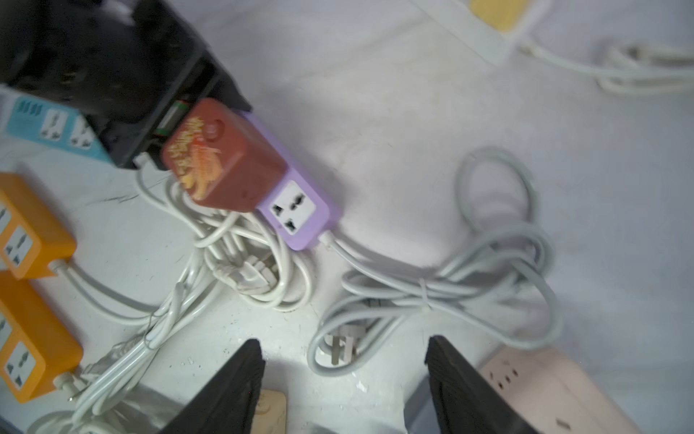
Let me know whether the spot at (103,15) is farther from the camera than 4 inches. True or false?
Answer:
True
What distance is there between the spot at (103,15) and the spot at (423,181), in inches? Round it. Digits only.
Answer:
9
Looking at this photo, what's the depth of the spot at (423,181), in inches? Round it. Digits only.
Answer:
9
how far is it the spot at (126,343) to the spot at (419,208)
(Unit: inches) Round it. Digits only.
Answer:
12
Can you tell how far the spot at (58,137) is from the camera, in inches? Round it. Digits only.
Answer:
11
How far does the spot at (126,343) lie from the point of view of this shot, in inches? Round it. Digits only.
Answer:
10
Depth to the spot at (411,192), please. (Unit: inches) Round it. Digits only.
Answer:
9
Camera-to-spot at (419,208) range, in inches? Round it. Digits only.
Answer:
9
